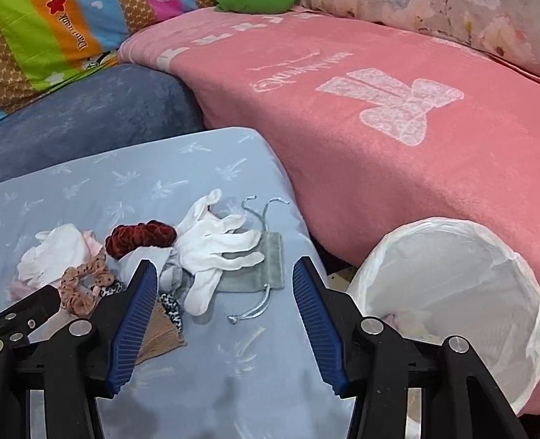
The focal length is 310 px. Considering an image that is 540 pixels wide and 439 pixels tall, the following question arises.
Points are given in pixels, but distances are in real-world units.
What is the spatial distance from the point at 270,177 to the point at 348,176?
0.119 metres

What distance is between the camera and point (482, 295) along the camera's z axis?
1.106 feet

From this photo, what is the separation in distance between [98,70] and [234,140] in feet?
2.514

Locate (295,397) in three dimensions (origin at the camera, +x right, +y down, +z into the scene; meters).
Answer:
(0.026, 0.150, 0.232)

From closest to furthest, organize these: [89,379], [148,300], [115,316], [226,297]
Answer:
1. [89,379]
2. [115,316]
3. [148,300]
4. [226,297]

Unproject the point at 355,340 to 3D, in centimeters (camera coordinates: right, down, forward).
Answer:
(2.5, 3.5, 8.2)

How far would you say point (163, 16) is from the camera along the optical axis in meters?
0.920

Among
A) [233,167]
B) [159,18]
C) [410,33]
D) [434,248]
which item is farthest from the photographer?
[159,18]

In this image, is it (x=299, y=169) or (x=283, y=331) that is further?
(x=299, y=169)

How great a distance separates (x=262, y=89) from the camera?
528mm

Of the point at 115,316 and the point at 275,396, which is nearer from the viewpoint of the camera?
the point at 115,316

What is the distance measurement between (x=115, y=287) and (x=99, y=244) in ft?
0.309

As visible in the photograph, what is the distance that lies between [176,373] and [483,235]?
362 millimetres

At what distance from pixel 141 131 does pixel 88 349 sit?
0.748m

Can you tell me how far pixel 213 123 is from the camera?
0.711m

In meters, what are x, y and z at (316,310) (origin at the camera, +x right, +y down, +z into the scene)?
(0.015, 0.029, 0.098)

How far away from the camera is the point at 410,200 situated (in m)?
0.385

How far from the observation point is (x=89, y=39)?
77.0cm

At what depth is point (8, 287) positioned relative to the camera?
295mm

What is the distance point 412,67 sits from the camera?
0.581m

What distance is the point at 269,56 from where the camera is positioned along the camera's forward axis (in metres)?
0.640

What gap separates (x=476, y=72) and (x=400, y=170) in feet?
1.566
